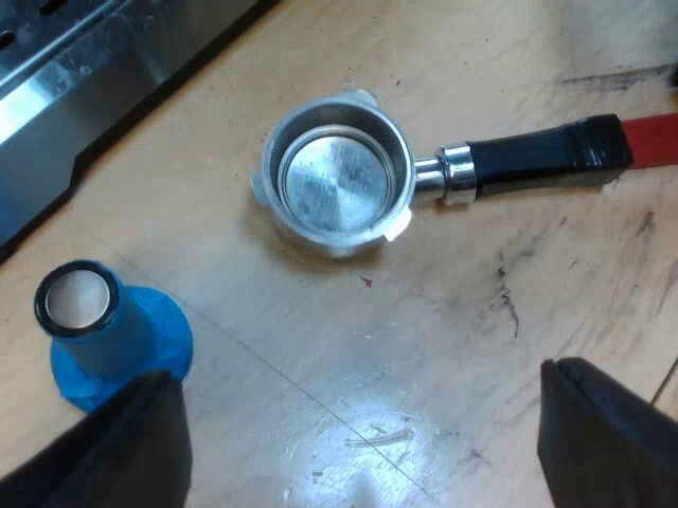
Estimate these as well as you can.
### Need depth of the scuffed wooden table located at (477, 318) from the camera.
about 27.4 cm

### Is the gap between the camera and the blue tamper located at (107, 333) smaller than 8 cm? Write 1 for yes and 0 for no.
0

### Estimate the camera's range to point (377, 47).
about 32.0 cm

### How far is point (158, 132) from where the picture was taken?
about 28.9 cm

